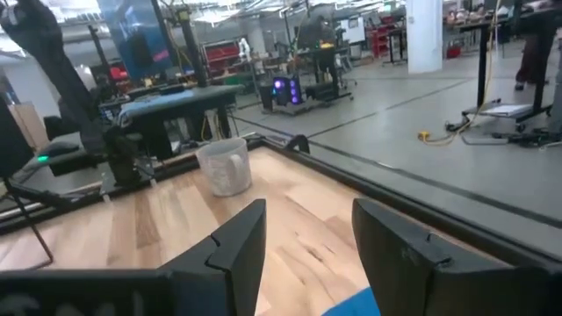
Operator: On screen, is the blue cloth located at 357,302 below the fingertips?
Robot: yes
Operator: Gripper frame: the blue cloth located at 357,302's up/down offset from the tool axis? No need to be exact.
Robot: 17 centimetres down
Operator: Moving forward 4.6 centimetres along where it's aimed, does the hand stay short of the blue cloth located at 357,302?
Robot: yes
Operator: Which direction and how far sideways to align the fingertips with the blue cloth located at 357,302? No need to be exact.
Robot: 6 centimetres right
